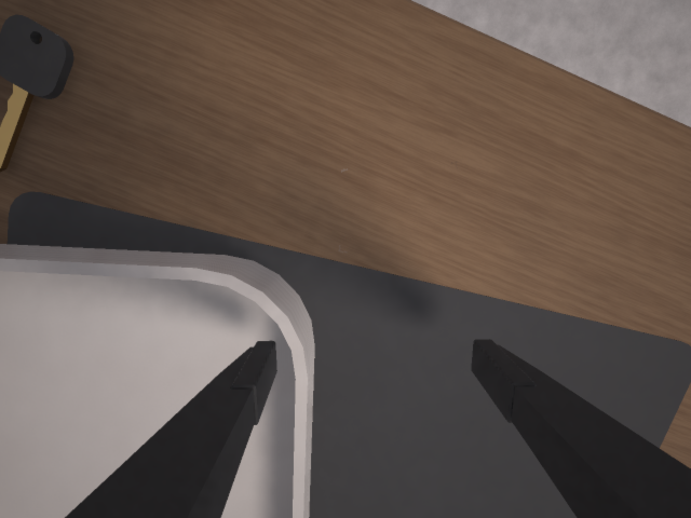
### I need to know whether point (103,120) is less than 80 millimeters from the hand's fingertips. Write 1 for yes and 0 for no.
0

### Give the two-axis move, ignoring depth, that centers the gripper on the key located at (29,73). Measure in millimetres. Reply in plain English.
Approximately 118 millimeters to the left and 94 millimeters up.

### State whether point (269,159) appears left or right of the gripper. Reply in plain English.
I'm going with left.

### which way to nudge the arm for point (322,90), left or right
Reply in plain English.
That's left.

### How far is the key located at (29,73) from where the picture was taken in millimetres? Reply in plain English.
That's 111 millimeters.

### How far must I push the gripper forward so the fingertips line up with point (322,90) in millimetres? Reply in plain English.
26 millimeters.

